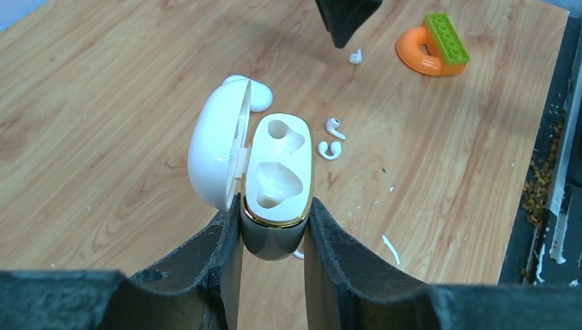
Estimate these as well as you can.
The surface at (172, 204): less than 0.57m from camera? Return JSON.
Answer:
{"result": true}
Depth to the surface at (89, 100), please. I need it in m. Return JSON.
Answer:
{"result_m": 0.458}
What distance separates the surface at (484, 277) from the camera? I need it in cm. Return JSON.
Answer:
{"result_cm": 39.4}
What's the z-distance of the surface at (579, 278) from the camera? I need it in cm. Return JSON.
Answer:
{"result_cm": 40.2}
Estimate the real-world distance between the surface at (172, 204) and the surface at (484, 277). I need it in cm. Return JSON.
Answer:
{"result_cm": 33.9}
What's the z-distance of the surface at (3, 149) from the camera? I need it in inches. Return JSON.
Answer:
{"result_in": 16.3}
